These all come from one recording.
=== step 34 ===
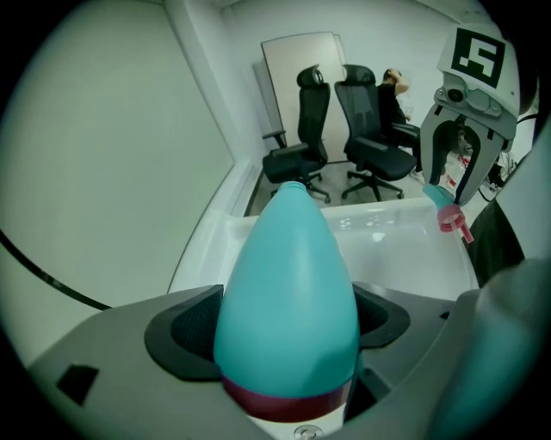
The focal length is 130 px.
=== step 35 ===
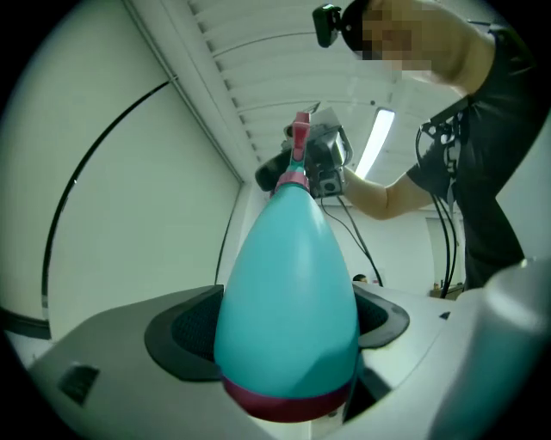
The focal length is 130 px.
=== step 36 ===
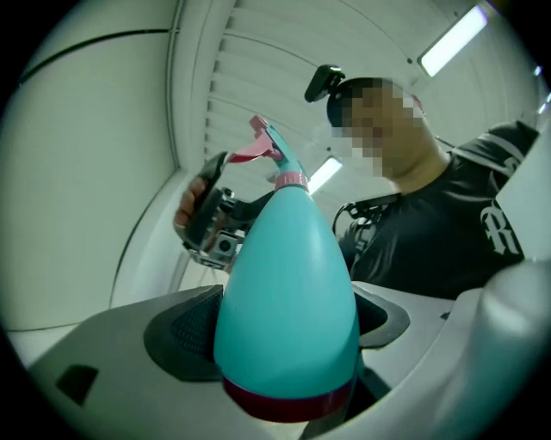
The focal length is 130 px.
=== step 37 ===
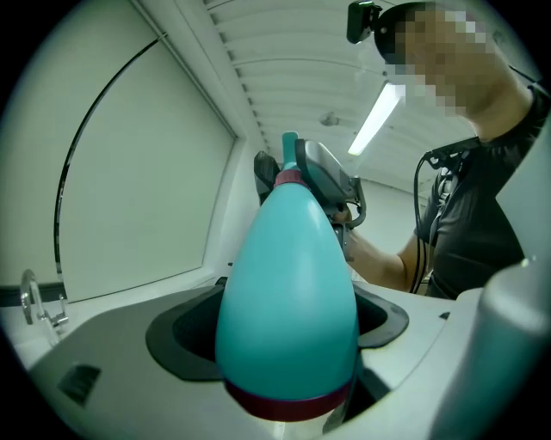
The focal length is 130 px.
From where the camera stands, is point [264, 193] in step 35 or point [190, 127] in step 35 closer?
point [190, 127] in step 35

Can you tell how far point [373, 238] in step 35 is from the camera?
236.6 centimetres

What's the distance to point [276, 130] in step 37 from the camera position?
208.2 centimetres

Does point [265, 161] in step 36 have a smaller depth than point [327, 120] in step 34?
no

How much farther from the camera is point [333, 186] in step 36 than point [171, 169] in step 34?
130.0 centimetres

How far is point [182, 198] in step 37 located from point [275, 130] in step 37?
191.1 centimetres

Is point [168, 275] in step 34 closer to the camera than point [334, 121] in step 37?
yes

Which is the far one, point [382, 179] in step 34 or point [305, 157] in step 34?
point [305, 157] in step 34

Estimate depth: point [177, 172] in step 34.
85.3 centimetres

